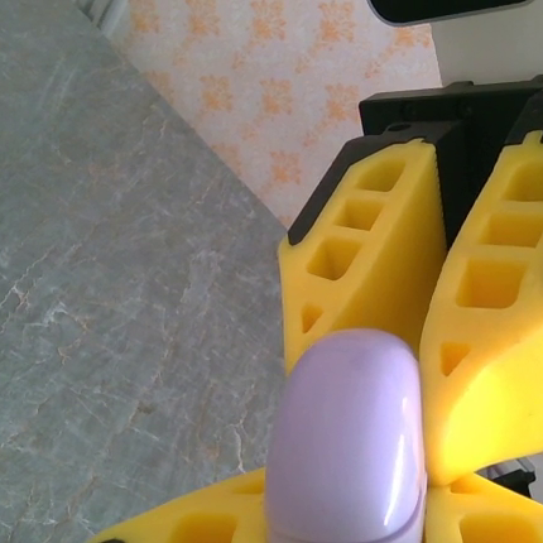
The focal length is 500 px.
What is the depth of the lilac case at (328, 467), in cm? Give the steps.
Actual size ~ 2.0 cm
Edges: (267, 467), (424, 467)
Size in the image = 424 - 267 = 157 px
Distance = focal length * actual size / size in the image = 500 * 2.0 / 157 = 6.4 cm
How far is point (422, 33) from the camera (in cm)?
58.5
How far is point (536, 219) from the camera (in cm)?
8.7
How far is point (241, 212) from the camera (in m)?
0.63
